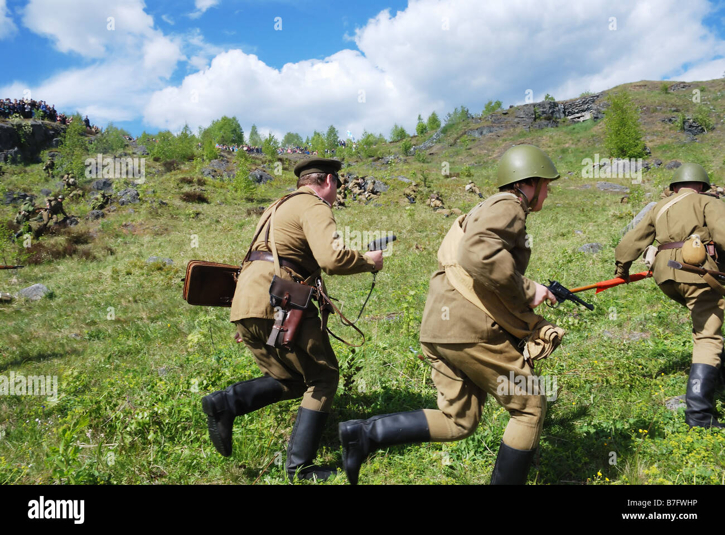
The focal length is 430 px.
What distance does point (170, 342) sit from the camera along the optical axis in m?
7.09

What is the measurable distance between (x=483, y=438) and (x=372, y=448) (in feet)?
3.90

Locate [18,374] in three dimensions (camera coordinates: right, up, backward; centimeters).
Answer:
(-472, -147, -594)

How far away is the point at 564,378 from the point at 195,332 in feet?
14.5

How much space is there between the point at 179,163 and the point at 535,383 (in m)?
46.1

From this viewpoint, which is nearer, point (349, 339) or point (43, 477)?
point (43, 477)

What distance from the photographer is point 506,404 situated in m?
2.57

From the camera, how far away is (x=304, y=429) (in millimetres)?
3189

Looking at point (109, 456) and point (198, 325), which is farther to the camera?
point (198, 325)

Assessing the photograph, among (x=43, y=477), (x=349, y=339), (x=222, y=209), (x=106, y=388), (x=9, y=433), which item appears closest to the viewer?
(x=43, y=477)

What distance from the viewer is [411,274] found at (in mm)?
10094

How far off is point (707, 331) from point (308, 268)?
3.61 meters

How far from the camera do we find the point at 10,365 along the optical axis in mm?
6453

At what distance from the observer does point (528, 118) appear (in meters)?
68.6

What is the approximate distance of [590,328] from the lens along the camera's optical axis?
6078 millimetres

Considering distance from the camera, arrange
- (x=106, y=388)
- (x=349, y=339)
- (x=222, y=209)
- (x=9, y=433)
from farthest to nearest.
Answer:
(x=222, y=209), (x=349, y=339), (x=106, y=388), (x=9, y=433)

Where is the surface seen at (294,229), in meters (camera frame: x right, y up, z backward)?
(-0.50, 0.28, -3.19)

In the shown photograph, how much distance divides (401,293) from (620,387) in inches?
134

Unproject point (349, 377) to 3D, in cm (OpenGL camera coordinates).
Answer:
(-13, -108, -427)

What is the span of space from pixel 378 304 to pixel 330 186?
4706mm

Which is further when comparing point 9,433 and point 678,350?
point 678,350

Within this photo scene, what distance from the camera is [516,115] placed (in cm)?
7038

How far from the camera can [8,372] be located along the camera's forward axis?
243 inches
